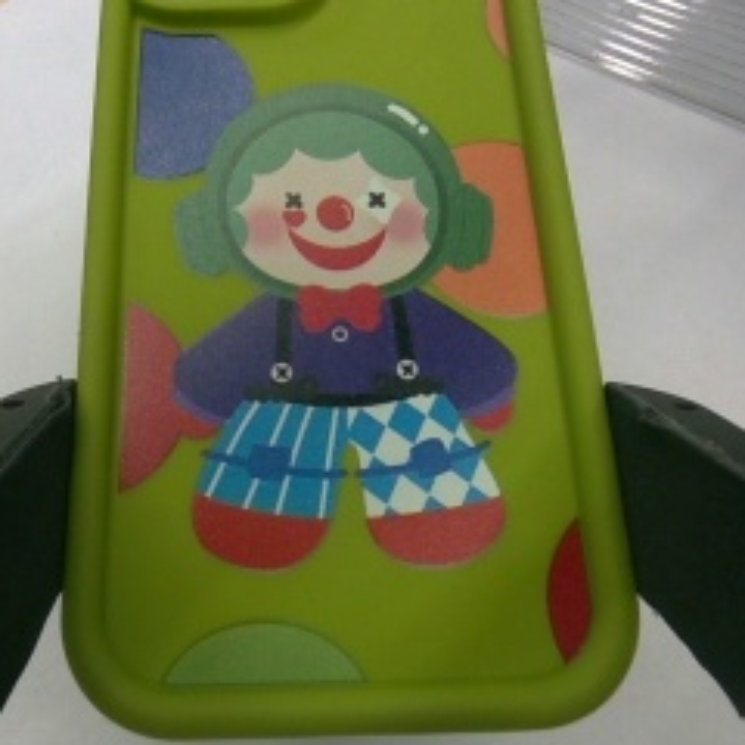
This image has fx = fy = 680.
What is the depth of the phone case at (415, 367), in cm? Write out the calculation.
Actual size: about 6.7 cm
Edge pixels: (82, 367), (597, 367)
Apparent size = 597 - 82 = 515 px
Depth = focal length * actual size / apparent size = 680 * 6.7 / 515 = 8.8 cm
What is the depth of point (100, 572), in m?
0.080
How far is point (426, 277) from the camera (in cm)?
9.2
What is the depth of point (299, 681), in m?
0.078
